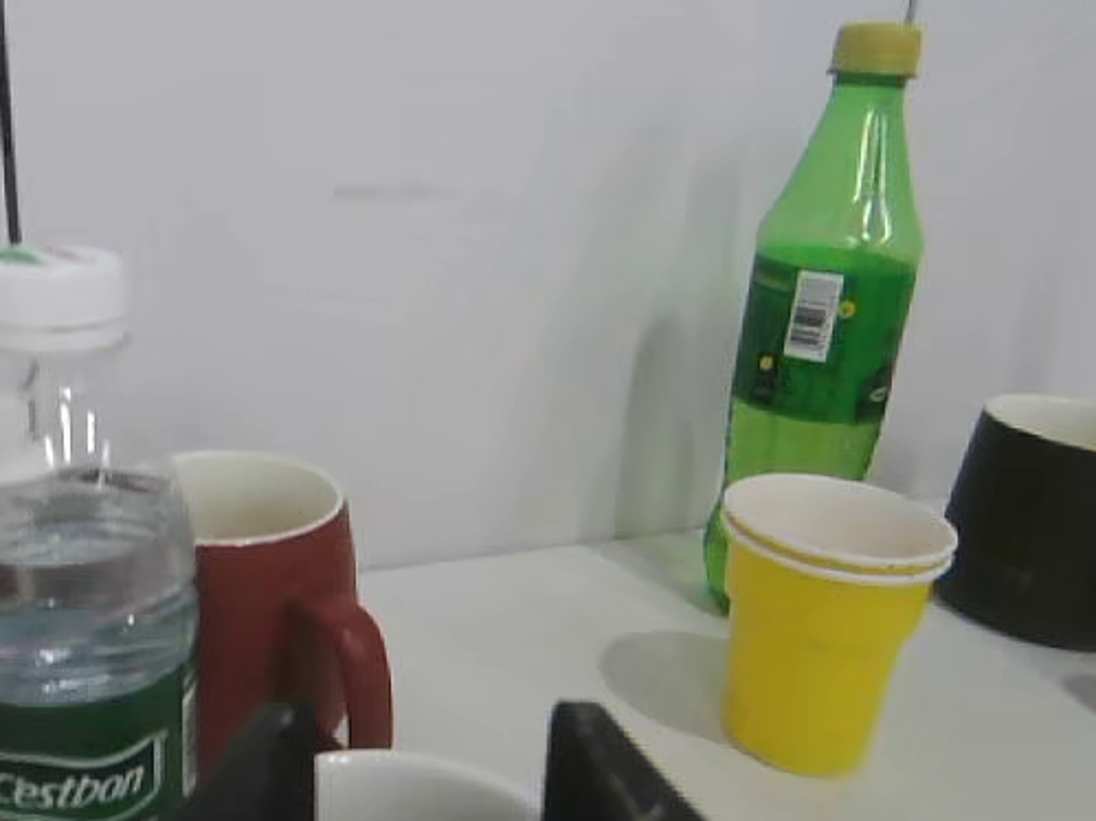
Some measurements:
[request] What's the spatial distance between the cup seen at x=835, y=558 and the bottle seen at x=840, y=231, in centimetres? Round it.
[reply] Approx. 14 centimeters
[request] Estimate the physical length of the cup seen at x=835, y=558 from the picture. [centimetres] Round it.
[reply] Approx. 10 centimeters
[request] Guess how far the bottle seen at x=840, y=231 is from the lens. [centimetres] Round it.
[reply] Approx. 40 centimeters
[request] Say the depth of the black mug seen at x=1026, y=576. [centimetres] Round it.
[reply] Approx. 45 centimeters
